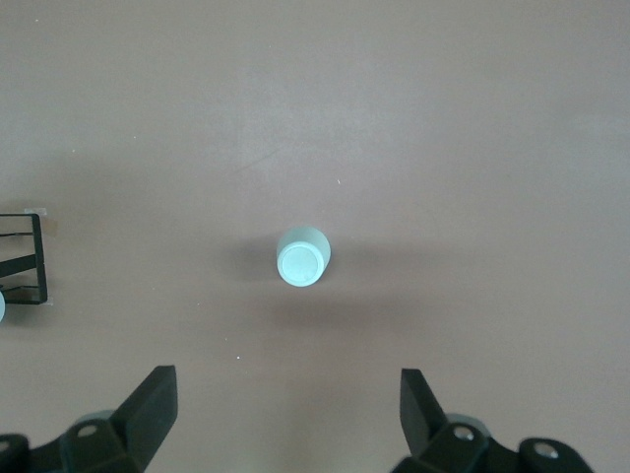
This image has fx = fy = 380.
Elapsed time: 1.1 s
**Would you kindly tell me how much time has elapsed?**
1.1 seconds.

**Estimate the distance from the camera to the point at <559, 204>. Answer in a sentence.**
The depth is 528 mm.

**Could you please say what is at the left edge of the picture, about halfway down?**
It is a black open-framed object that looks like a small rack or stand, only partly in view.

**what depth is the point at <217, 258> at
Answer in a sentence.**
I'd estimate 547 mm.

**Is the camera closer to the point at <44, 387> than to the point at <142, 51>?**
No.

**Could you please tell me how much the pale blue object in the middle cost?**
I'm sorry, but its price can't be determined from the photo.

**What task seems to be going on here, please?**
The gripper seems to be approaching the pale blue cylindrical object, possibly to pick it up.

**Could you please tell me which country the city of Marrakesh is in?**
Marrakesh is in Morocco.

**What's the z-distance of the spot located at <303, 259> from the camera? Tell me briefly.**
461 mm, roughly.

